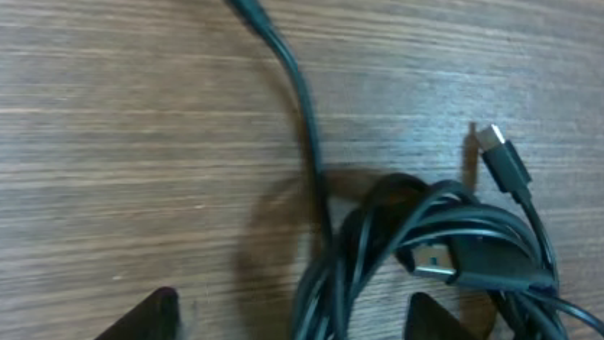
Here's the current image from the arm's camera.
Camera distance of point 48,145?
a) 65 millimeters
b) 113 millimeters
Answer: b
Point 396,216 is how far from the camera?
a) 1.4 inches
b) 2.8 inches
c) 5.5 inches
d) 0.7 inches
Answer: c
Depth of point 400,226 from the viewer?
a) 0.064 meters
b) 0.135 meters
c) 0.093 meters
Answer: b
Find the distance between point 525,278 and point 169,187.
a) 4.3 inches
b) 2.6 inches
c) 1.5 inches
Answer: a
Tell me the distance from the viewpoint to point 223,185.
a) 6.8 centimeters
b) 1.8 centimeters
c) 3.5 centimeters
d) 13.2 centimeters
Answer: d
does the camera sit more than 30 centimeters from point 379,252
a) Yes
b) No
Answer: b
